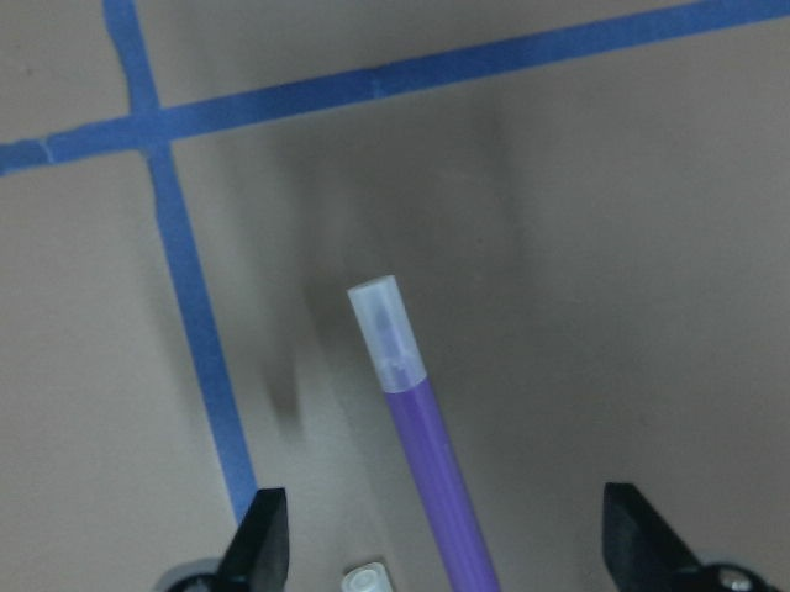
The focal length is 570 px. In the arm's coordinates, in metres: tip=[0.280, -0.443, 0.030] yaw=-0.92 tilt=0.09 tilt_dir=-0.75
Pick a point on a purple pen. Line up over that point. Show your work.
Purple pen: at (377, 302)
Where the gripper would land: (427, 460)
Offset right in the image ≈ -0.015 m
Offset up in the image ≈ 0.054 m
Image right, in the arm's axes = (cos(yaw), sin(yaw)) = (cos(-0.92), sin(-0.92)) = (0.606, -0.796)
Image up, in the arm's axes = (-sin(yaw), cos(yaw)) = (0.796, 0.606)
Move = offset right * image right + offset up * image up = -0.015 * (0.606, -0.796) + 0.054 * (0.796, 0.606) = (0.034, 0.045) m
Goal = tip + move = (0.280, -0.443) + (0.034, 0.045) = (0.314, -0.398) m
Distance to move = sqrt(0.034^2 + 0.045^2) = 0.056 m
Lined up already (within 0.02 m)? 0.056 >= 0.02, so no
